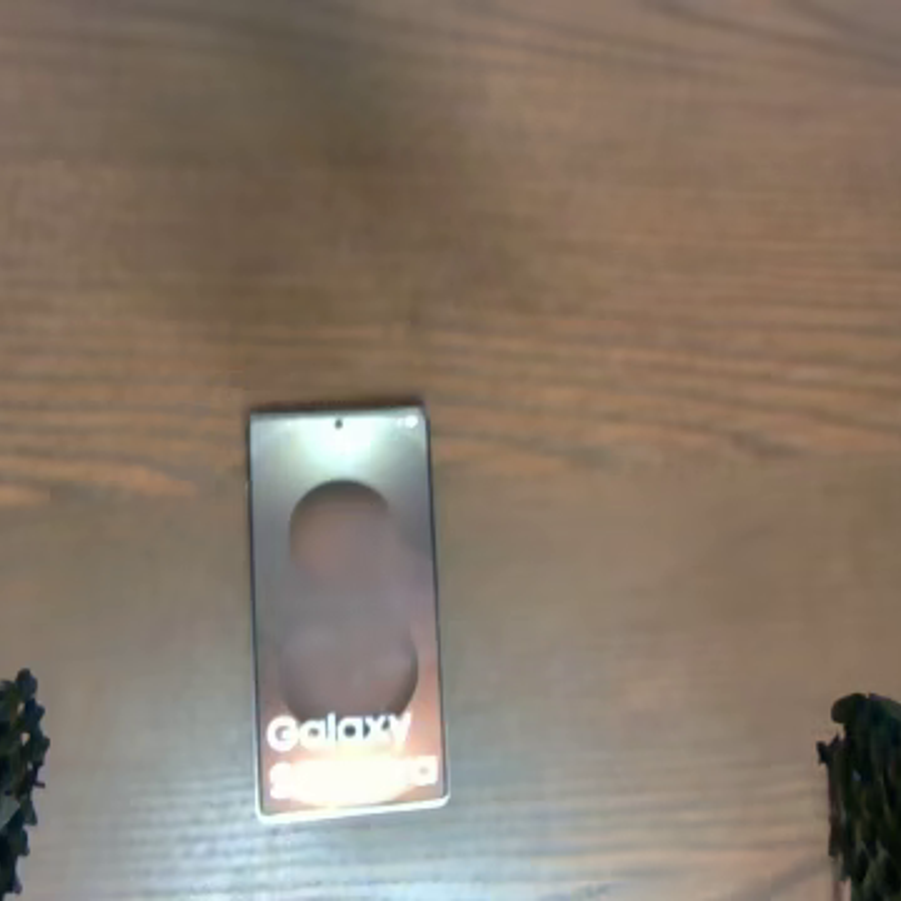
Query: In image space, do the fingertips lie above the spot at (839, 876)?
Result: Yes.
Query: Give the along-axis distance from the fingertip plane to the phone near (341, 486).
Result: 228 mm ahead.
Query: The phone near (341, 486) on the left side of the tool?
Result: Yes
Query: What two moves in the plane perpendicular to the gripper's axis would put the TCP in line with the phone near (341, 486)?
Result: It's 48 mm to the left and 90 mm down.
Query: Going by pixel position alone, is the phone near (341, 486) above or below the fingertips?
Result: In the image, the phone near (341, 486) is above the fingertips.
